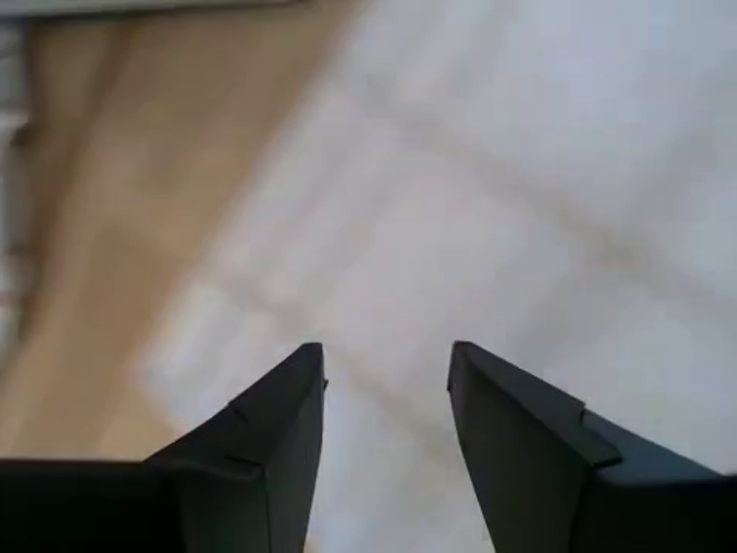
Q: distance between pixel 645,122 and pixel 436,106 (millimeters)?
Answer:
64
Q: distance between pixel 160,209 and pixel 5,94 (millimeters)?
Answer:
93
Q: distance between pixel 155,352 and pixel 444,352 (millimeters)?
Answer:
119
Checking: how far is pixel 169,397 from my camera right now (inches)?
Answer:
7.8
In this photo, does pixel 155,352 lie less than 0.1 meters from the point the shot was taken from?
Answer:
No
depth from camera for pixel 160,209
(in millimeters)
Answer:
205
